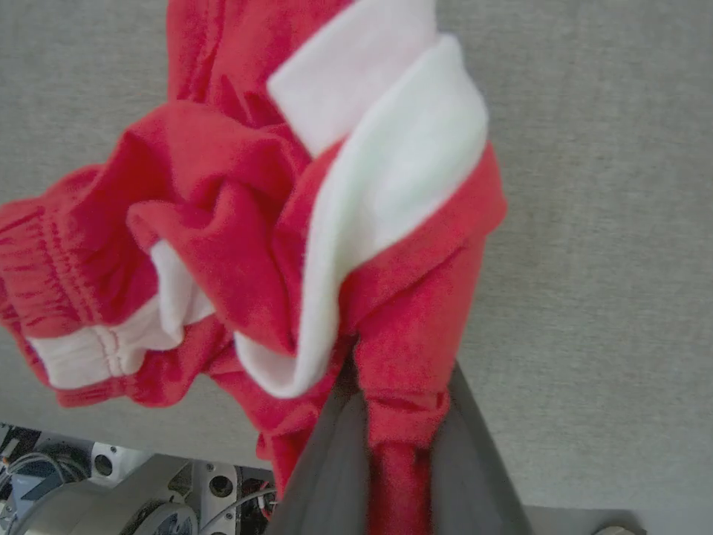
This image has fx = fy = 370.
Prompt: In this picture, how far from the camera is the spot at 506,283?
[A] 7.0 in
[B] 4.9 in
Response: [B] 4.9 in

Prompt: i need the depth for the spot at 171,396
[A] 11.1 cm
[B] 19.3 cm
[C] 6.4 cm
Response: [A] 11.1 cm

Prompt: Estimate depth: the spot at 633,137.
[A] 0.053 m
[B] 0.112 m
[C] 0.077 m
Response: [B] 0.112 m

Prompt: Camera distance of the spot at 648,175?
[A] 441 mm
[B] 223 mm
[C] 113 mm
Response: [C] 113 mm

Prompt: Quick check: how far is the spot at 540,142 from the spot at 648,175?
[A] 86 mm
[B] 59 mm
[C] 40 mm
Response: [C] 40 mm

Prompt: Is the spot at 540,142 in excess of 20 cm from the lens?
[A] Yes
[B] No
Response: [B] No

